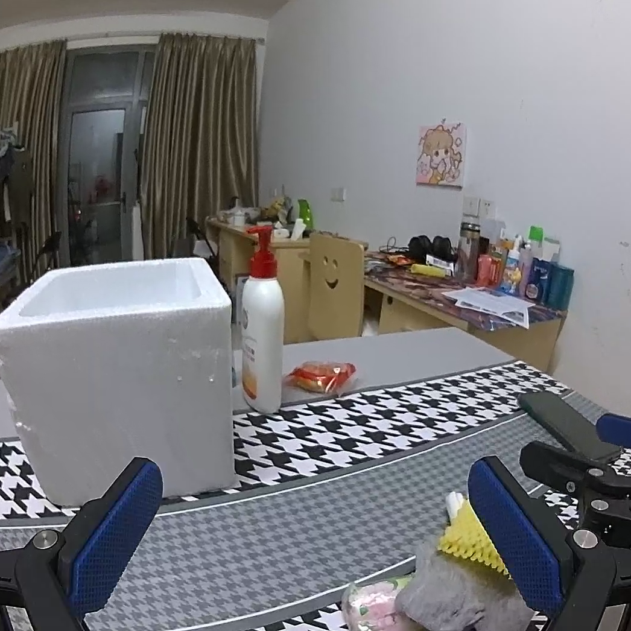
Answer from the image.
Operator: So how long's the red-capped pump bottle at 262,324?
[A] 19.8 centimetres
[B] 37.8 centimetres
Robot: A
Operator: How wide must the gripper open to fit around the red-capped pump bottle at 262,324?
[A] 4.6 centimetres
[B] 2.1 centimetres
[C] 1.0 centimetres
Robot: A
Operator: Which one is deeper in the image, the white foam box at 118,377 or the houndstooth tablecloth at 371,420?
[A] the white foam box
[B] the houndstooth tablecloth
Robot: B
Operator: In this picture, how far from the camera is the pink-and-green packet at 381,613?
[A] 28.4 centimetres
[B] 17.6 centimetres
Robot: B
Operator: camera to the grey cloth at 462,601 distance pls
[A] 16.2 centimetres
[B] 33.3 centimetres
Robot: A
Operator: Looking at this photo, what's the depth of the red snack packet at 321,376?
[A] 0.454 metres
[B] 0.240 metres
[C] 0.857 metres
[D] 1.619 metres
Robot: A
